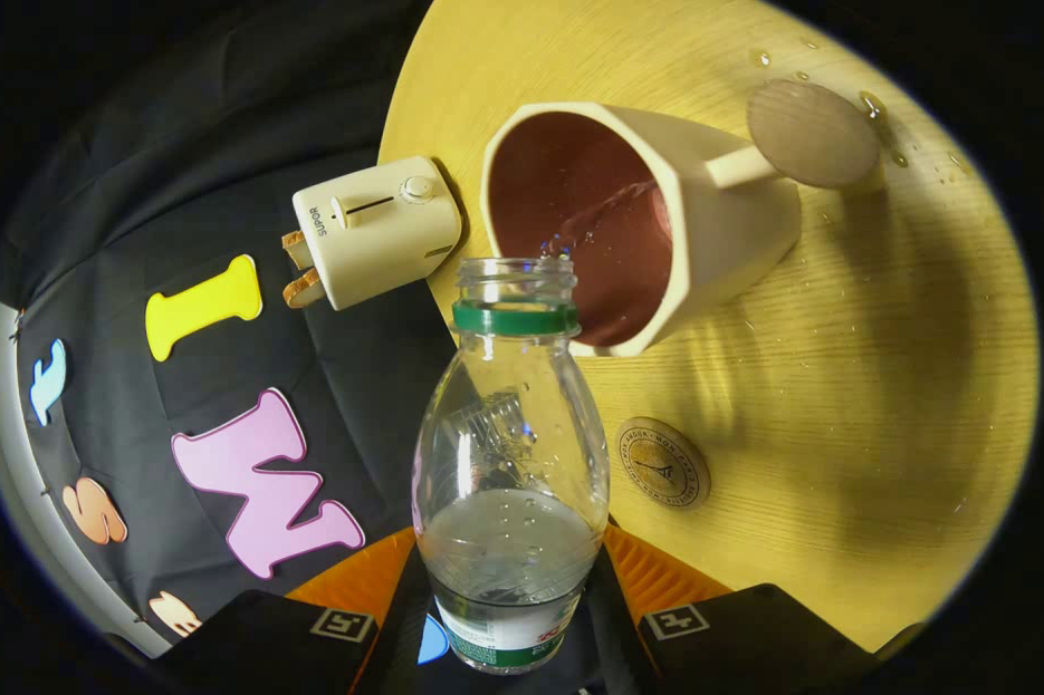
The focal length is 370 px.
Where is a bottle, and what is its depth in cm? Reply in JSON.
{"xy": [511, 450], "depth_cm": 8.7}
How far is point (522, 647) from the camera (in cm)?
10.3
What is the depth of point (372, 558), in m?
0.11
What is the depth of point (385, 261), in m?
0.33
